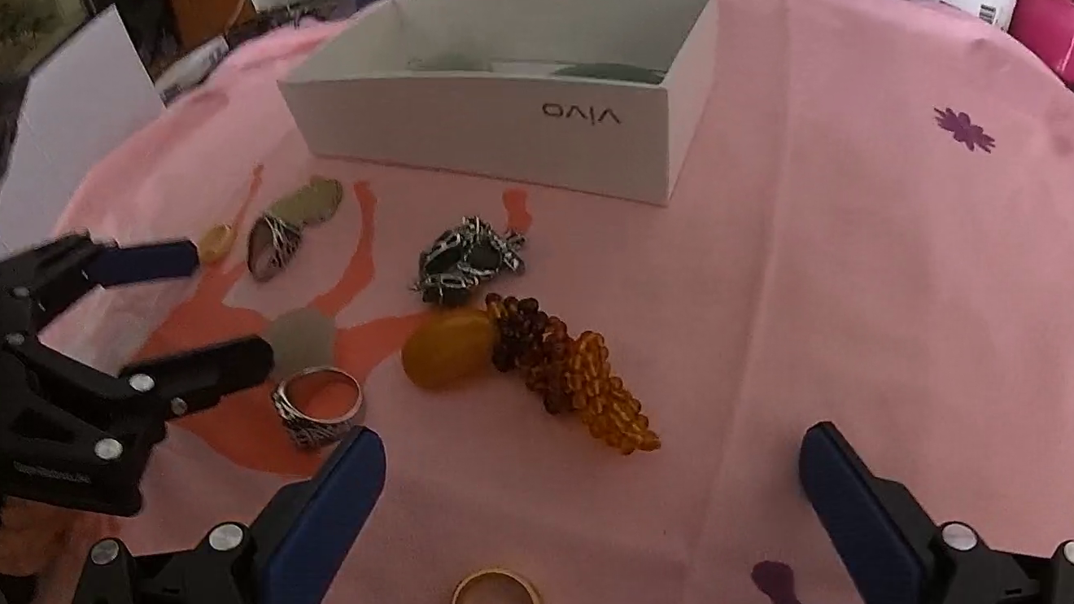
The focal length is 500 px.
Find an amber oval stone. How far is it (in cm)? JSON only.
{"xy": [451, 349], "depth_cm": 12.8}
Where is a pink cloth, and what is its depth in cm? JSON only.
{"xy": [903, 239], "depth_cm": 14.6}
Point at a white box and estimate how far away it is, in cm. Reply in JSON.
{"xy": [447, 80], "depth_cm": 15.6}
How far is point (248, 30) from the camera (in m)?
0.476
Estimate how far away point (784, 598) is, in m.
0.090
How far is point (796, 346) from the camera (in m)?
0.129
